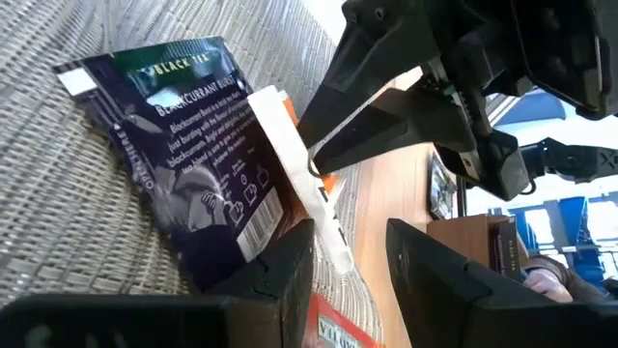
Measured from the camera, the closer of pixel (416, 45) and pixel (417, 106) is pixel (416, 45).
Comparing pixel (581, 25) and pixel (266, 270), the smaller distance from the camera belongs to pixel (266, 270).
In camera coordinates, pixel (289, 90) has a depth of 15.4 cm.
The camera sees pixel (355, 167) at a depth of 19.9 cm.
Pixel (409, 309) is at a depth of 8.3 cm.
